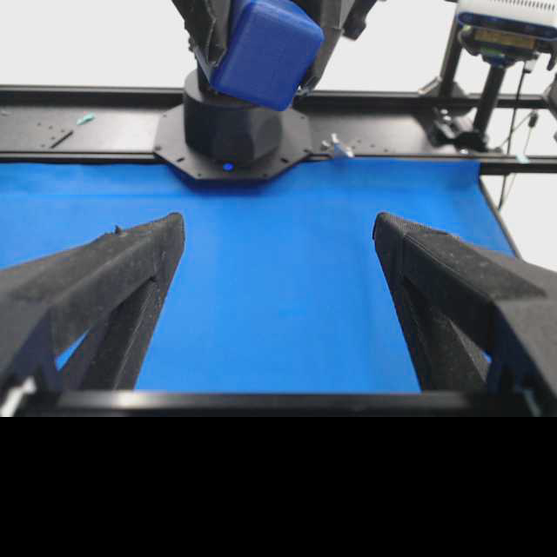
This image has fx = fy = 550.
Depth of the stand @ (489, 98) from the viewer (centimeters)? 75.7
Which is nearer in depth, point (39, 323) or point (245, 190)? point (39, 323)
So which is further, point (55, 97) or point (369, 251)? point (55, 97)
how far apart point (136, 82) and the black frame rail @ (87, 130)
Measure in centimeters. 18.3
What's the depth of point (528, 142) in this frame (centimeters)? 77.9
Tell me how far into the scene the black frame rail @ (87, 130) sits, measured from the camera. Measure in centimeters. 76.1
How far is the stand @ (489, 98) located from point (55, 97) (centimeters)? 61.8
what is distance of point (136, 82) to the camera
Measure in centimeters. 91.1
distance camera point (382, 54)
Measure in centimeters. 101.9
